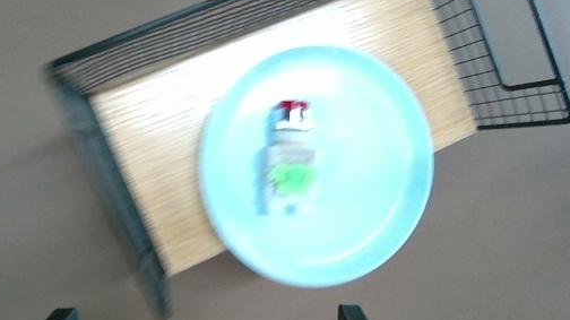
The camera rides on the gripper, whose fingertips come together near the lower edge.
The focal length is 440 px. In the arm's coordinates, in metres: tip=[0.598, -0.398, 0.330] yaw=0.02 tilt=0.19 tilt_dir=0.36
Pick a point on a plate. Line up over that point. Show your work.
Plate: at (369, 137)
Spot straight below the gripper: (186, 226)
Offset right in the picture ≈ 0.149 m
Offset up in the picture ≈ 0.065 m
Picture right, in the arm's axes = (cos(yaw), sin(yaw)) = (cos(0.02), sin(0.02)) = (1.000, 0.020)
Picture up, in the arm's axes = (-sin(yaw), cos(yaw)) = (-0.020, 1.000)
Move = offset right × picture right + offset up × picture up = 0.149 × (1.000, 0.020) + 0.065 × (-0.020, 1.000) = (0.148, 0.068) m
New position = tip + move = (0.598, -0.398) + (0.148, 0.068) = (0.746, -0.330) m
Distance to move = √(0.148² + 0.068²) = 0.163 m
Already lined up (within 0.02 m)? 0.163 ≥ 0.02, so no
